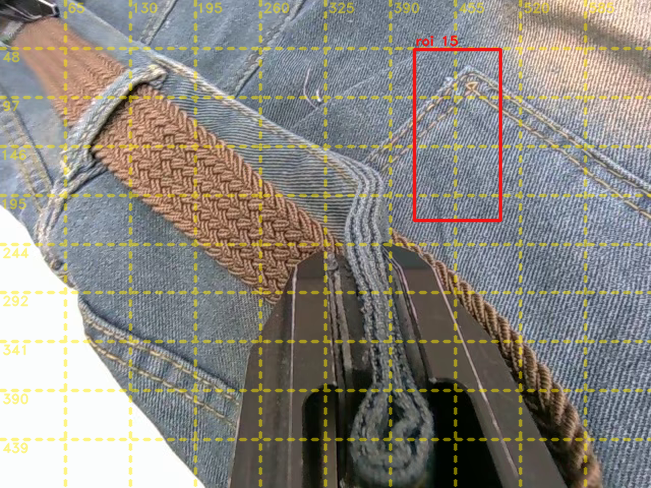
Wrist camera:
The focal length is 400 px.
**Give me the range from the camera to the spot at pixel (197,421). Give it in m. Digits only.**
0.101

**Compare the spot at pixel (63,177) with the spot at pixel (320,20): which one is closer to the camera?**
spot at pixel (63,177)

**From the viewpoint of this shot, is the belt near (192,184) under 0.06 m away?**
No

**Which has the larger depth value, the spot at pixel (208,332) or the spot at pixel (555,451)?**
spot at pixel (208,332)

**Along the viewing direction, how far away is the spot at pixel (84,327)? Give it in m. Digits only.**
0.112

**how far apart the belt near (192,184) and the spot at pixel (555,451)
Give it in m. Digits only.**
0.106

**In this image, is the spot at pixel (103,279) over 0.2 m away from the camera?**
No

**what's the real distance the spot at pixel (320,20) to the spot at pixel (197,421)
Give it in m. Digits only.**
0.145

